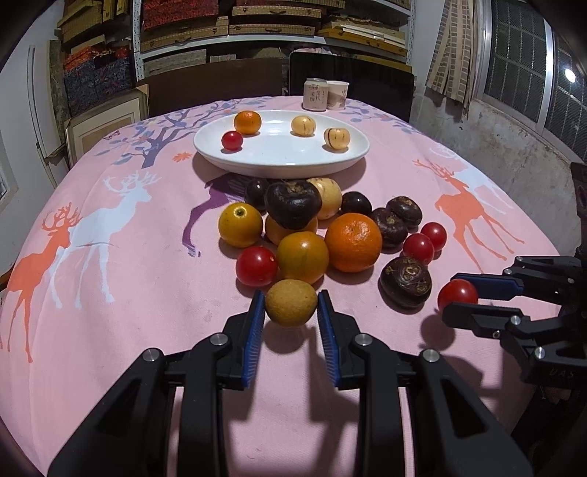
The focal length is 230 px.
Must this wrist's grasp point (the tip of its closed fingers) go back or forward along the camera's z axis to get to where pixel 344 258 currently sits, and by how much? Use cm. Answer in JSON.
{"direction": "forward", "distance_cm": 2.7}

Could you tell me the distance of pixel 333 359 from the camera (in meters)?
0.073

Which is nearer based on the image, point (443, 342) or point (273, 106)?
point (443, 342)

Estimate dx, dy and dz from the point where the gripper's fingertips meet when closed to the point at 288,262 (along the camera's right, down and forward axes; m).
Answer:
(-0.001, -0.021, 0.018)

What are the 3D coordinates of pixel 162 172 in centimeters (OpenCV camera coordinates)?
(-18.4, -10.0, 27.8)

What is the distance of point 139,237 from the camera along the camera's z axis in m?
0.189

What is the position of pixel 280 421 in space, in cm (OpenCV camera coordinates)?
(-0.5, 10.0, 9.6)

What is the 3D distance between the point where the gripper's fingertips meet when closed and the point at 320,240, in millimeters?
48

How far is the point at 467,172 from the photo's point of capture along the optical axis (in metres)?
0.338

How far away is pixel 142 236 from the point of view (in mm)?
190

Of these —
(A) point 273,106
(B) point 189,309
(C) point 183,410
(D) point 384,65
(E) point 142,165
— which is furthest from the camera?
(D) point 384,65

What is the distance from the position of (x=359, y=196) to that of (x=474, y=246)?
0.512 ft

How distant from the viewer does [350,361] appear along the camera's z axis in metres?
0.070

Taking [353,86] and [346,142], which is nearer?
[346,142]

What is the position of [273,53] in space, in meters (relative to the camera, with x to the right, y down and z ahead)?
(-0.110, -1.215, 1.073)

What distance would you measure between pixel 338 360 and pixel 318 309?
4.2 cm

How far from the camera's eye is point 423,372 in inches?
2.25

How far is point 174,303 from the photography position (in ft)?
0.476

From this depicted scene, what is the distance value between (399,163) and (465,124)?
1.406 meters

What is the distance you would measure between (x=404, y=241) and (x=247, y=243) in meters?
0.144

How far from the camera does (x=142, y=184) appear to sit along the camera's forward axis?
258mm

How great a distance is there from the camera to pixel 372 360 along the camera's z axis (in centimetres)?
6.6

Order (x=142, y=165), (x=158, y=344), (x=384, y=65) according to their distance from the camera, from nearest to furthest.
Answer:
(x=158, y=344), (x=142, y=165), (x=384, y=65)

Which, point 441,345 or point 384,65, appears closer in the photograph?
point 441,345

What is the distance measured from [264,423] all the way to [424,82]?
2.010 meters

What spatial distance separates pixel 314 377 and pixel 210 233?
148 millimetres

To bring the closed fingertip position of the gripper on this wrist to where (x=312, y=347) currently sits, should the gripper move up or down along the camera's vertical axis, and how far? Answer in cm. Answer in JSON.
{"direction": "down", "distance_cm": 3.2}
